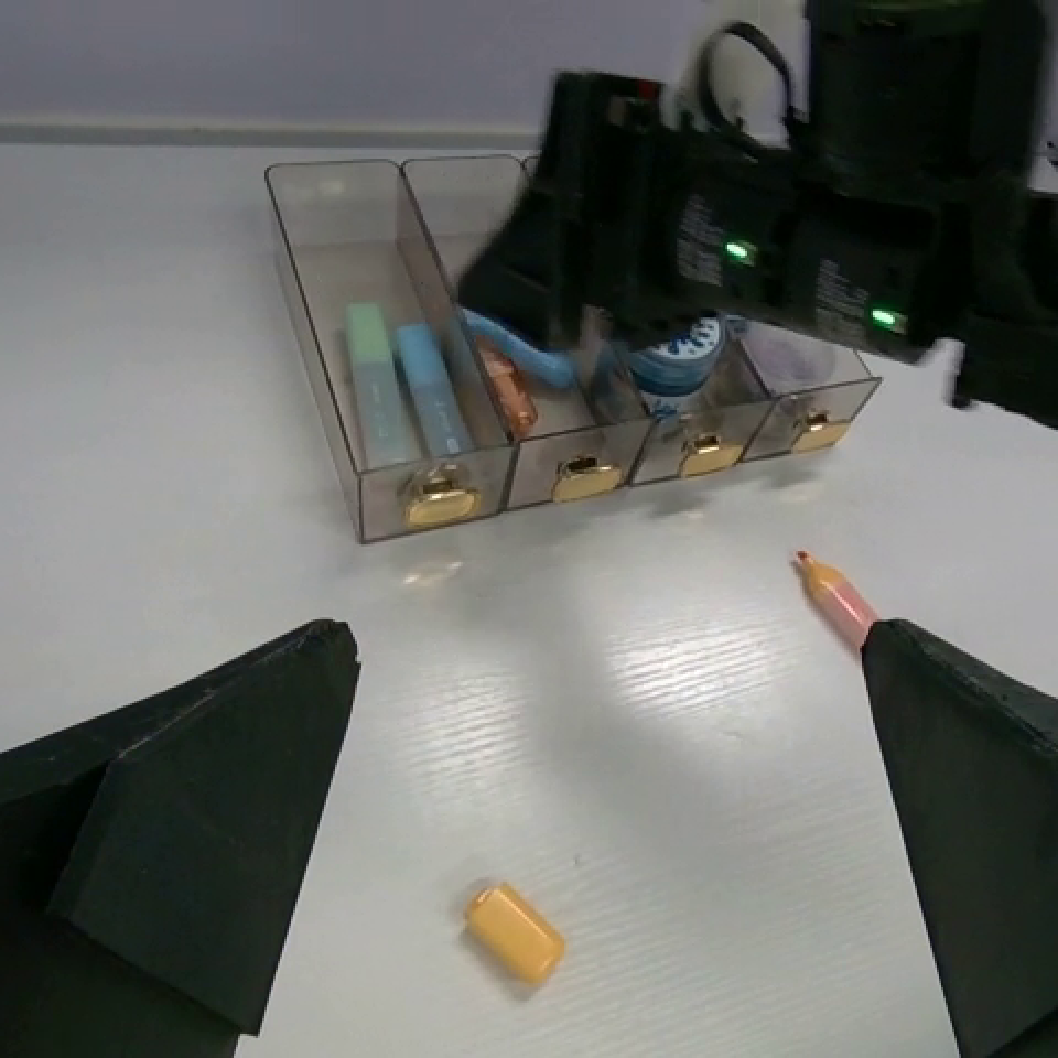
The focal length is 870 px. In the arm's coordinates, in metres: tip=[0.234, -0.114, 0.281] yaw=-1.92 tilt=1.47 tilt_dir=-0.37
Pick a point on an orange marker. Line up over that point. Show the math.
Orange marker: pixel (834, 594)
Going straight down, the gripper lands at: (474, 911)
Gap right in the image ≈ 0.189 m
Gap up in the image ≈ 0.180 m
Image right, in the arm's axes = (cos(yaw), sin(yaw)) = (cos(-1.92), sin(-1.92)) = (-0.342, -0.940)
Image up, in the arm's axes = (-sin(yaw), cos(yaw)) = (0.940, -0.342)
Move = gap right * image right + gap up * image up = 0.189 * (-0.342, -0.940) + 0.180 * (0.940, -0.342) = (0.105, -0.239) m
Goal = tip + move = (0.234, -0.114) + (0.105, -0.239) = (0.339, -0.353) m
Distance to move = sqrt(0.105^2 + (-0.239)^2) = 0.261 m
Lined up before the move (within 0.02 m)? 0.261 >= 0.02, so no
